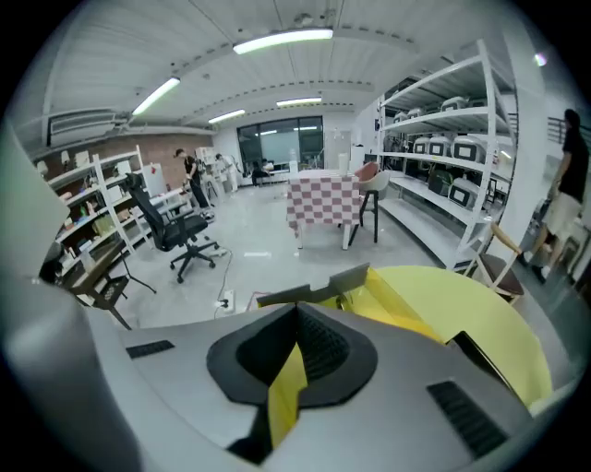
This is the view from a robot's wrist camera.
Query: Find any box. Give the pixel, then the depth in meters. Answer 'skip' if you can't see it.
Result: (x=393, y=299), 0.2 metres
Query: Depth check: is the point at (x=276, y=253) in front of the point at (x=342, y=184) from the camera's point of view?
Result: nope
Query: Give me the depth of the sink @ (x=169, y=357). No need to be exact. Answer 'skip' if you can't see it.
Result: skip
